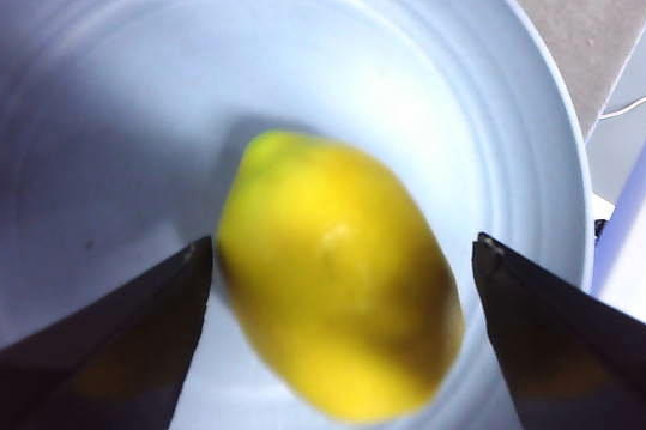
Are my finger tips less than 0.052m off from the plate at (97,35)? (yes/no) no
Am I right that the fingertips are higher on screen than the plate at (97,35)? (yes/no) no
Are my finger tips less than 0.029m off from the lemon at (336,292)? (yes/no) yes
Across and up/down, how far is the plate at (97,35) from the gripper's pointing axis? 0.088m to the left, 0.040m up
